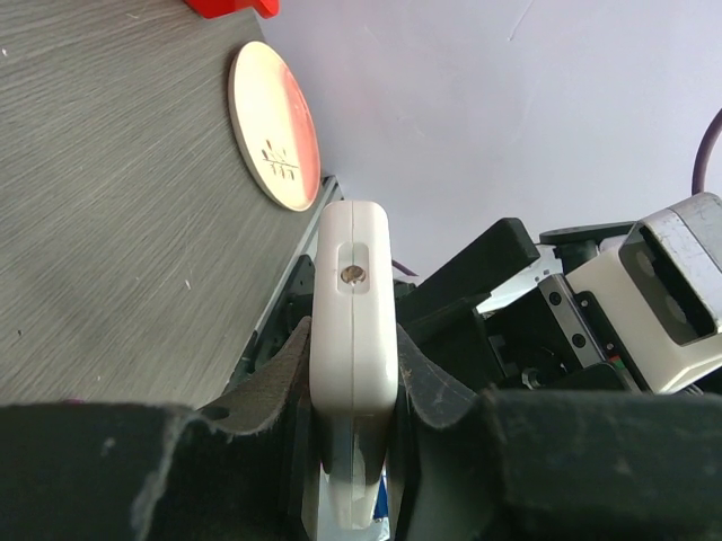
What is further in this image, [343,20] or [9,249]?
[343,20]

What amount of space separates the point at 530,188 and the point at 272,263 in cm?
43.7

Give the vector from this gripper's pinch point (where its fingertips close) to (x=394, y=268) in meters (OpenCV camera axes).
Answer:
(0.065, -0.026, 0.691)

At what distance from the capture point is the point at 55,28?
29.2cm

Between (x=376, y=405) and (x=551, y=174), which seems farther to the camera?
(x=551, y=174)

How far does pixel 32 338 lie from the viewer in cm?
25.0

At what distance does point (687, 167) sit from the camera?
0.642 meters

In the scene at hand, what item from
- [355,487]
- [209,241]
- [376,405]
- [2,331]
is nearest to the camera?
[376,405]

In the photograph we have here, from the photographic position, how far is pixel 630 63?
0.572 metres

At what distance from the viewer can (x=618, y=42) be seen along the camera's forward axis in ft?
1.837

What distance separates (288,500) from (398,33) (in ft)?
2.121

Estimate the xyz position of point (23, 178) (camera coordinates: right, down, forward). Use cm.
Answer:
(-20.0, -5.6, 25.8)

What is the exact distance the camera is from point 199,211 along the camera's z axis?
15.95 inches

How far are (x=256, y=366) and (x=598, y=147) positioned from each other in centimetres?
57.0

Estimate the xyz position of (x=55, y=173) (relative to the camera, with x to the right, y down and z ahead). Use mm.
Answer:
(-194, -63, 278)

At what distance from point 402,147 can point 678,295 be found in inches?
23.29

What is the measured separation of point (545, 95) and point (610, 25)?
0.106 m

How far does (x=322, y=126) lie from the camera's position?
70.2 cm

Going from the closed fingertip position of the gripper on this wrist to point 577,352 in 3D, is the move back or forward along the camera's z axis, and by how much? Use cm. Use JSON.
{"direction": "forward", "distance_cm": 3.3}

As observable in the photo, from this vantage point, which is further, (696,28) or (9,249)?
(696,28)

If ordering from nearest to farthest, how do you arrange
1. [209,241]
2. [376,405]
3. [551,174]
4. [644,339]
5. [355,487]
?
[376,405] < [355,487] < [644,339] < [209,241] < [551,174]

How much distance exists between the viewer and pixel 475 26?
0.579 meters

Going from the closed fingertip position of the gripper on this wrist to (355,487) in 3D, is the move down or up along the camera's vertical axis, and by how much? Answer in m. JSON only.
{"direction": "down", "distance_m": 0.035}

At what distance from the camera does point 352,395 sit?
83 mm

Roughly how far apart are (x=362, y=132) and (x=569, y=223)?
1.220 feet

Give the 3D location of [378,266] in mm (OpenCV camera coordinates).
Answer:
(4, -1, 98)

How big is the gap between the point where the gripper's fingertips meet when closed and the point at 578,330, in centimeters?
9.9
